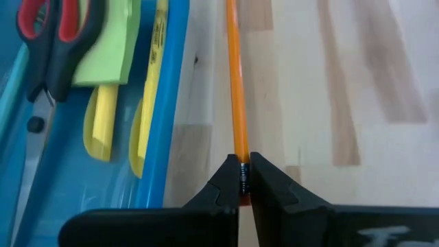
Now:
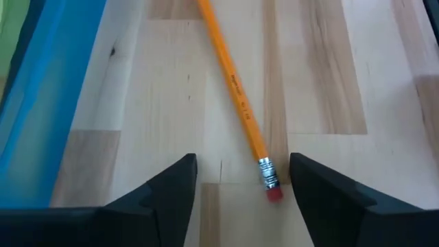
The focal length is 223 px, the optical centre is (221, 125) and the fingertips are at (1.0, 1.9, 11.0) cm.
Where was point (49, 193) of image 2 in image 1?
[164, 180]
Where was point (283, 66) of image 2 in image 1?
[343, 65]
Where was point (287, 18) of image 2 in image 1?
[342, 18]
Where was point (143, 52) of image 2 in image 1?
[221, 59]
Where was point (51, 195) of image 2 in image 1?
[165, 181]
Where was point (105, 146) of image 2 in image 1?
[200, 138]
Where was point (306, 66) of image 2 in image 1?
[364, 64]
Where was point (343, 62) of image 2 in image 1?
[397, 58]
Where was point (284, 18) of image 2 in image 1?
[338, 19]
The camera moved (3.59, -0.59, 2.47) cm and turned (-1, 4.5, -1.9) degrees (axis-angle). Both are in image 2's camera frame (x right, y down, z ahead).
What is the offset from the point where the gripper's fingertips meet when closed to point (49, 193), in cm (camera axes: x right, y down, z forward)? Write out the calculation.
Match in image 1: (164, 180)
Lens distortion: small
Corrected for the turn = (164, 180) rotated by (1, -4.5, 1.9) degrees = (143, 175)
Parallax in x = 143 - 49 = 94 px
Pixels from centre = 143 - 221 = -78 px
Depth = (focal length * move right - pixels from centre * move ahead) / parallax = (223 * 3.59 - (-78) * 2.47) / 94 = (800.57 - (-192.66)) / 94 = 993.23 / 94 = 10.6 cm
Right of the camera = (x - centre x) * depth / focal length = (49 - 221) * 10.6 / 223 = -8.2 cm
Down from the camera = (y - centre y) * depth / focal length = (193 - 125) * 10.6 / 223 = 3.2 cm
Offset = (right, down, depth) - fingertips = (-8.2, 3.2, 10.6) - (1.0, 1.9, 11.0) = (-9.2, 1.3, -0.4) cm
Would the fingertips close on that exact spot? no
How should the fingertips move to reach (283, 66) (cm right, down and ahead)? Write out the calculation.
Match in image 1: (343, 65)
Lens distortion: small
Corrected for the turn = (343, 65) rotated by (1, -4.5, 1.9) degrees = (324, 67)
Parallax in x = 324 - 283 = 41 px
Pixels from centre = 324 - 221 = 103 px
Depth = (focal length * move right - pixels from centre * move ahead) / parallax = (223 * 3.59 - 103 * 2.47) / 41 = (800.57 - 254.41) / 41 = 546.16 / 41 = 13.3 cm
Right of the camera = (x - centre x) * depth / focal length = (283 - 221) * 13.3 / 223 = 3.7 cm
Down from the camera = (y - centre y) * depth / focal length = (66 - 125) * 13.3 / 223 = -3.5 cm
Offset = (right, down, depth) - fingertips = (3.7, -3.5, 13.3) - (1.0, 1.9, 11.0) = (2.7, -5.4, 2.3) cm
Would the fingertips close on that exact spot? no
